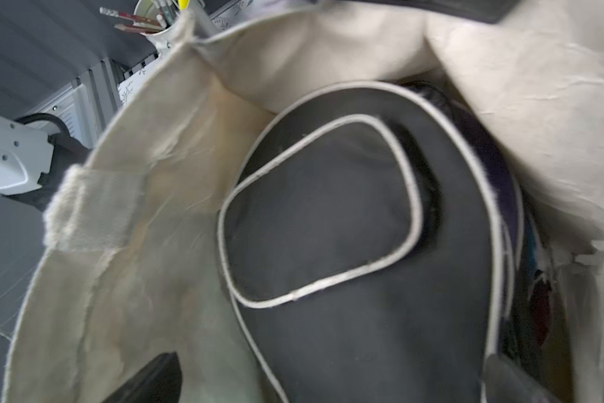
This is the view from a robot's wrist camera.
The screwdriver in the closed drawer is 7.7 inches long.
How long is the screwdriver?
7.7 inches
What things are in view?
A black case with white piping inside a cream fabric bag, with pencils in a holder and part of a white robotic-looking device in the background.
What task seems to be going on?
Packing or unpacking a bag
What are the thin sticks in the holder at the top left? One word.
Pencils
Are the gripper fingertips closer than 40 millimetres to the black paddle case at <359, 235>? Return a boolean.
False
